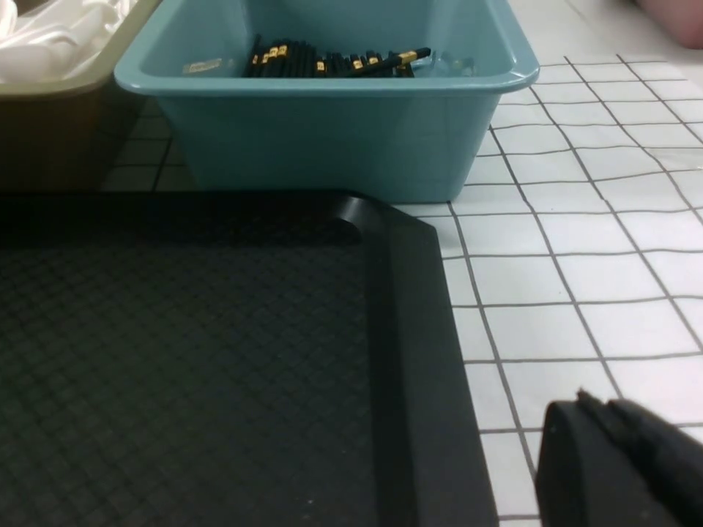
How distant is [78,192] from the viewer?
0.414 m

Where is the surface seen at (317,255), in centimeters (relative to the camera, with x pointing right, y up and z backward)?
(-1.9, 0.4, -37.4)

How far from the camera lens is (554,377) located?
302 mm

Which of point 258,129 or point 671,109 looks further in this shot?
point 671,109

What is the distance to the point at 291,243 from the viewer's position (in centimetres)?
38.4

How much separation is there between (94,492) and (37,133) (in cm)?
21.6

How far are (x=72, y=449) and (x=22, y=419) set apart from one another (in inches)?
1.26

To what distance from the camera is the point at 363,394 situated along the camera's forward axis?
0.290m

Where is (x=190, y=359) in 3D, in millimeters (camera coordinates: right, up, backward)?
(-76, -45, -311)

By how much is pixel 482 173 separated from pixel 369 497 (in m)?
0.261

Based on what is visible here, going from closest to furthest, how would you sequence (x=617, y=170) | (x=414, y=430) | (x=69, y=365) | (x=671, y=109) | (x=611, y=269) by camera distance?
(x=414, y=430)
(x=69, y=365)
(x=611, y=269)
(x=617, y=170)
(x=671, y=109)

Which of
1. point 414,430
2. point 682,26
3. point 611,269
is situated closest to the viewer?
point 414,430

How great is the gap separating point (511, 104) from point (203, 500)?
0.402 m

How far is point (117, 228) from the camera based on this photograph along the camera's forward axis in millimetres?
400

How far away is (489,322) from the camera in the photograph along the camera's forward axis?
0.332 meters

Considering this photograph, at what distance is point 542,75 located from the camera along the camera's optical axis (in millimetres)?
583

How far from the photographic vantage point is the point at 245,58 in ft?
1.952

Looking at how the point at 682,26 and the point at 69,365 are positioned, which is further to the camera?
the point at 682,26

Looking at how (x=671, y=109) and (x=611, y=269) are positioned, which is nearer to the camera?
(x=611, y=269)

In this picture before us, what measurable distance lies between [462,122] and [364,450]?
18.8cm

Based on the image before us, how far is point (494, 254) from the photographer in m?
0.376

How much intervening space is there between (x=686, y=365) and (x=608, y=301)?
51 mm

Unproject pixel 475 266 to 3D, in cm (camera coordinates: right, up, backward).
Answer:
(6.9, -0.2, -36.8)
